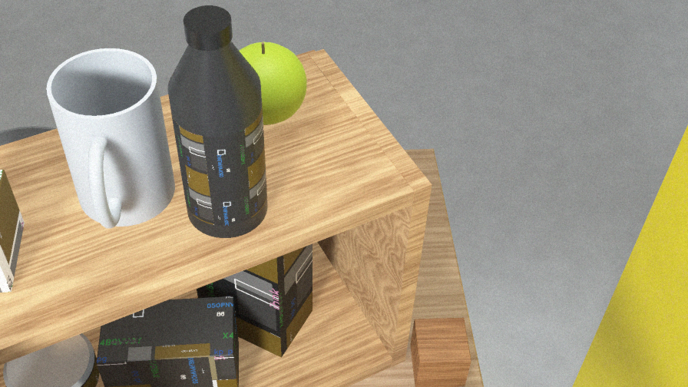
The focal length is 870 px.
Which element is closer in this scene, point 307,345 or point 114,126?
point 114,126

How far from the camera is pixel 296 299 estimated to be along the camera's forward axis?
851mm

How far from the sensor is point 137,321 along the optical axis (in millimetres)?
807

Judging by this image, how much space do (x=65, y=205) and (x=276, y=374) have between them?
11.72 inches

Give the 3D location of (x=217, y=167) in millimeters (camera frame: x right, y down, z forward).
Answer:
(-87, -18, 600)

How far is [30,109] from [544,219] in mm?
1433

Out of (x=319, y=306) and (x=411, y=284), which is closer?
(x=411, y=284)

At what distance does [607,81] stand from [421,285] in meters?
1.806

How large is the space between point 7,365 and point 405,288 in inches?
15.18

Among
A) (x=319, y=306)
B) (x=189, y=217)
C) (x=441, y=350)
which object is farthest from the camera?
(x=319, y=306)

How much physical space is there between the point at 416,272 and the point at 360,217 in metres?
0.125

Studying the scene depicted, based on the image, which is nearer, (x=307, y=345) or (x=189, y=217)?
(x=189, y=217)

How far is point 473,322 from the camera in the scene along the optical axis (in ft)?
6.520

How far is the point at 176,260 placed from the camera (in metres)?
0.642

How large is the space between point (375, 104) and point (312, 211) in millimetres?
1823

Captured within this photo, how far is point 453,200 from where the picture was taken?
7.344 feet

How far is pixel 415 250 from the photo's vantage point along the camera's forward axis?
2.488ft

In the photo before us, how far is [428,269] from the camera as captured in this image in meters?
0.981

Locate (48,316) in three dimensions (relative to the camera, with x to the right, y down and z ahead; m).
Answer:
(-0.206, 0.086, 0.606)

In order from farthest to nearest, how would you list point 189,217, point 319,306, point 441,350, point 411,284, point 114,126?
point 319,306 → point 441,350 → point 411,284 → point 189,217 → point 114,126

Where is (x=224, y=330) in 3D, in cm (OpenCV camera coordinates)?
(-11.1, 12.7, 80.3)

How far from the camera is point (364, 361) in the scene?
0.880 metres

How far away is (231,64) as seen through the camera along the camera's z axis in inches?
22.04
